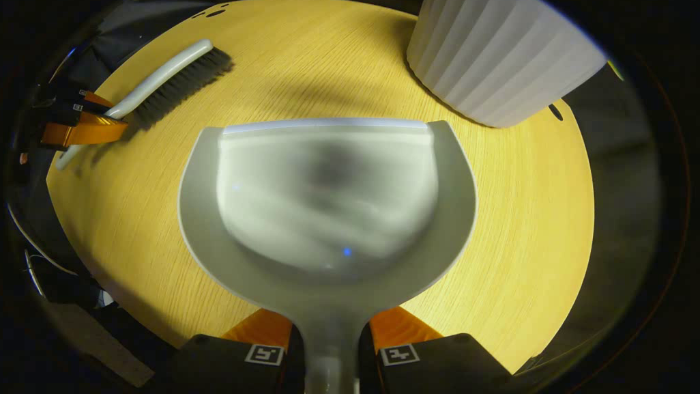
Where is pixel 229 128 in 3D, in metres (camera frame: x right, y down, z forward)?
(-0.104, -0.069, 0.161)

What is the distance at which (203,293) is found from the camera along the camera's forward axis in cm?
13.3

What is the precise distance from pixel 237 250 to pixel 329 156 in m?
0.108

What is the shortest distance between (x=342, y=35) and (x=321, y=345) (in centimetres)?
35.7

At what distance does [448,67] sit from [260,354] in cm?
26.1

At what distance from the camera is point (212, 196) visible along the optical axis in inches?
5.84

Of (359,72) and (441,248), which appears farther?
(359,72)

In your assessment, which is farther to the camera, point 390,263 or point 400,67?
point 400,67

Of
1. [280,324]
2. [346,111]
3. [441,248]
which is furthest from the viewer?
[346,111]

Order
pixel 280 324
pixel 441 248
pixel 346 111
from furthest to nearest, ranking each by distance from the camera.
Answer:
1. pixel 346 111
2. pixel 441 248
3. pixel 280 324

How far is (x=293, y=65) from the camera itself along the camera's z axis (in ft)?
0.643

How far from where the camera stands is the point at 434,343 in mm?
67

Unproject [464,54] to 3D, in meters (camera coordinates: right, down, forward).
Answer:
(0.100, -0.134, 0.126)

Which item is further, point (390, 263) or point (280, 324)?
point (390, 263)

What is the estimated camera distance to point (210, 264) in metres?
0.106

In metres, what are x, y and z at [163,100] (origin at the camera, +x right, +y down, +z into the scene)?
(-0.197, -0.119, 0.146)

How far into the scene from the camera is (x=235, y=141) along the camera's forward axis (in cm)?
16.2

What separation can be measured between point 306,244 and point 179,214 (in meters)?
0.093

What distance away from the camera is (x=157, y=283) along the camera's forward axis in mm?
126

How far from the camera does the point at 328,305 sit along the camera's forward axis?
4.47 inches

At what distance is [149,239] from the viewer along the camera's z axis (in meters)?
0.134

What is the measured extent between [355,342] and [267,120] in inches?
7.86

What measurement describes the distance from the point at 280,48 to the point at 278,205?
22.6 cm
